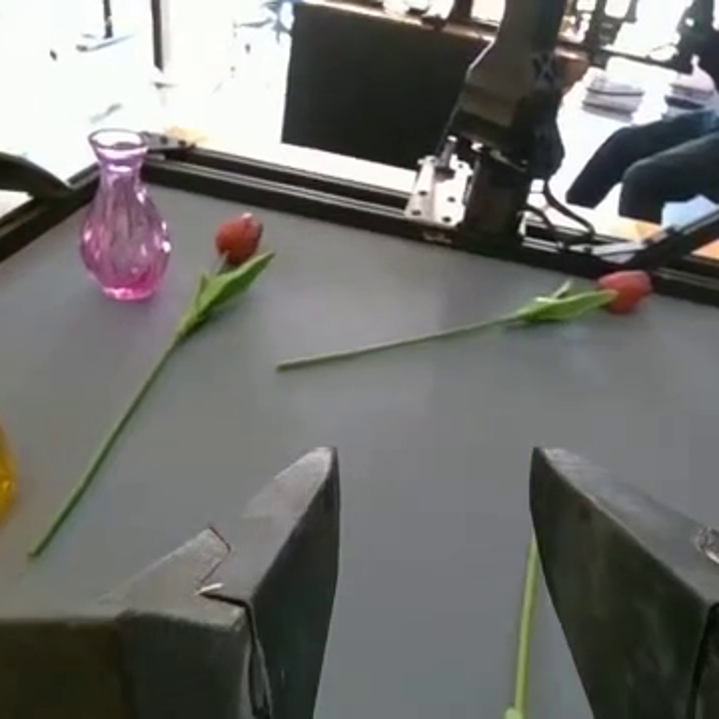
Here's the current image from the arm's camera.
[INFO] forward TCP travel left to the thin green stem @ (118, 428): 23 centimeters
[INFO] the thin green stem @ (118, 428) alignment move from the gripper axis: left 16 centimeters and down 10 centimeters
